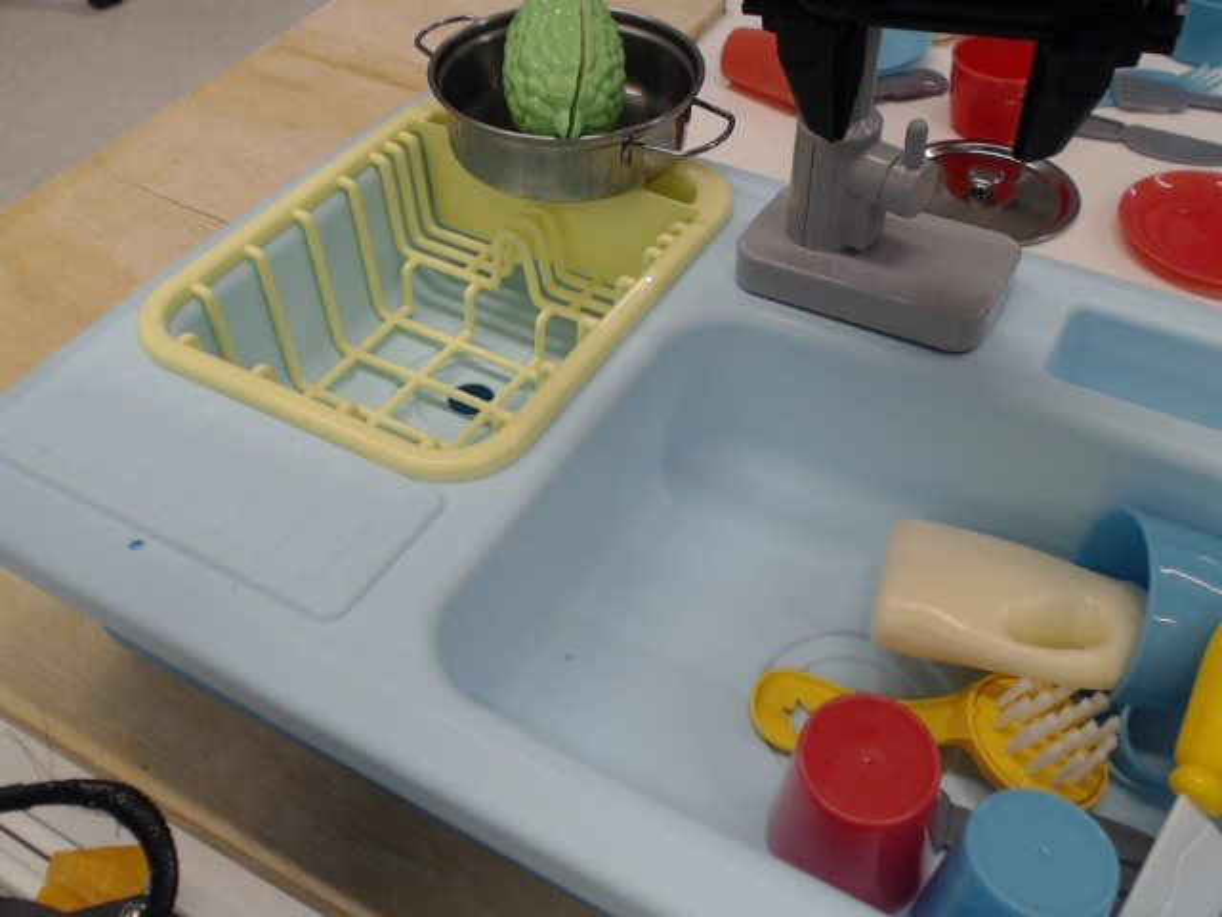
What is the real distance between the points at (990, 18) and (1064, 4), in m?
0.016
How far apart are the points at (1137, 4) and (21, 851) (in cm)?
32.2
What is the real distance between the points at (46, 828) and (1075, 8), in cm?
30.6
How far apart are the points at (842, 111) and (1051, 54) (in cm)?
5.8
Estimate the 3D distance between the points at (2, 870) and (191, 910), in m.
0.047
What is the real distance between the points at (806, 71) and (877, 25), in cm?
2.0
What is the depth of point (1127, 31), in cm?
26.5
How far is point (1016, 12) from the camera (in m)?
0.270
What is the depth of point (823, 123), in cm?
31.5
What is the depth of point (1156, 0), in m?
0.258
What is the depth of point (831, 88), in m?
0.299
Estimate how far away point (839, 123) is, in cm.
31.3
